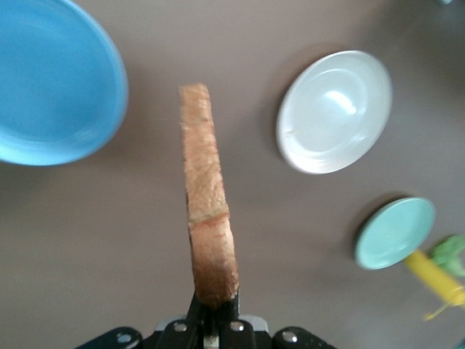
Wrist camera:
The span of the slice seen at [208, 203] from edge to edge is 1.6 centimetres.
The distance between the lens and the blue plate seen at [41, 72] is 35.6 centimetres.
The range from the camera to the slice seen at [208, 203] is 13.1 centimetres.
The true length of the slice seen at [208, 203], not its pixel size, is 11.1 centimetres.
